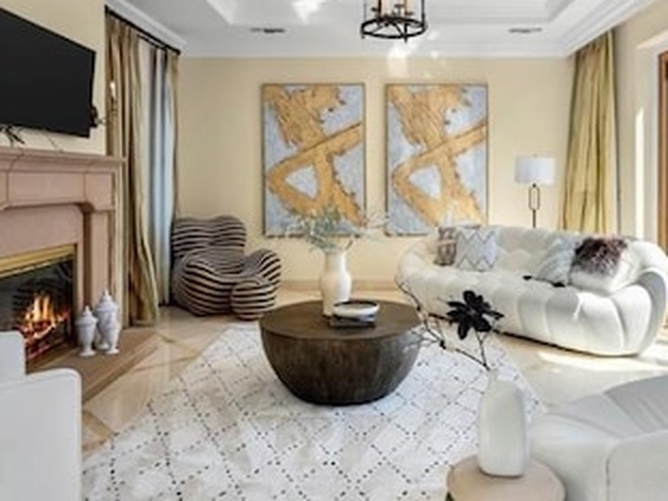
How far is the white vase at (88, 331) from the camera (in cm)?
397.8
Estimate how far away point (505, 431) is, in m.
1.680
